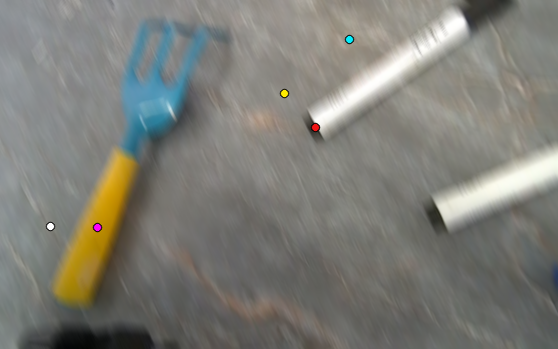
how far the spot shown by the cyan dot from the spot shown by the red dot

about 6.5cm

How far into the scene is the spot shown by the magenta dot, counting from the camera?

about 24.6cm

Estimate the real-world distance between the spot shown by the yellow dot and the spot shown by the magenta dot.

about 15.4cm

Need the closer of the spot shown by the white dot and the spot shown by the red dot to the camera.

the spot shown by the red dot

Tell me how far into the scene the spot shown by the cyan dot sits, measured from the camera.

about 23.5cm

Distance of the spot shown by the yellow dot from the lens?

about 24.2cm

